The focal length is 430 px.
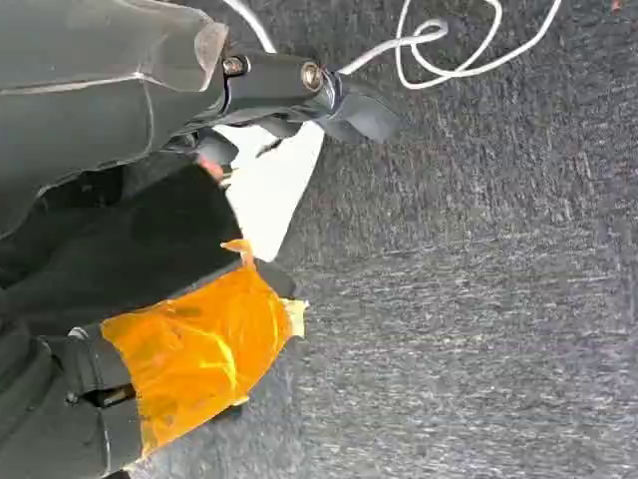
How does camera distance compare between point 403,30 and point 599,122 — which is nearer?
point 599,122

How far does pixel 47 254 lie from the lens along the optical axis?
527 millimetres

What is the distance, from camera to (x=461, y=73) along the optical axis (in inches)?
24.20

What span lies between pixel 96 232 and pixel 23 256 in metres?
0.091

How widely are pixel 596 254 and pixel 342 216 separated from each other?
1.159 ft

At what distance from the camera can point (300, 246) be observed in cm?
75.8

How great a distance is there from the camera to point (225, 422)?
842 mm

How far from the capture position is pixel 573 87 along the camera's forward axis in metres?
0.546

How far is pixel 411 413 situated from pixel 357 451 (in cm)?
11.9

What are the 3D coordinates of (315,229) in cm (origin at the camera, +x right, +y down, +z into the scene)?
(-0.7, -1.8, 74.3)

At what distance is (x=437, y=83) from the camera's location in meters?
0.636

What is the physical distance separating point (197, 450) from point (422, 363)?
1.773ft

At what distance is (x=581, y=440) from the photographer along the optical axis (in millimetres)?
531

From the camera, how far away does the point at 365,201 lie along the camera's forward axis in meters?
0.694

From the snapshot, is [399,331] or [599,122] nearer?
[599,122]

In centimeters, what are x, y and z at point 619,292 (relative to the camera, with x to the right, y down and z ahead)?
(35.1, 6.3, 51.7)

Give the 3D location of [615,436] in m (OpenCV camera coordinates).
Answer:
(0.345, 0.230, 0.513)

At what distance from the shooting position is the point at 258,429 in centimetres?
79.7

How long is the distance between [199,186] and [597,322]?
55.9cm

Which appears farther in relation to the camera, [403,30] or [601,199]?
[403,30]

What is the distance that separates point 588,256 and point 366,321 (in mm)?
316
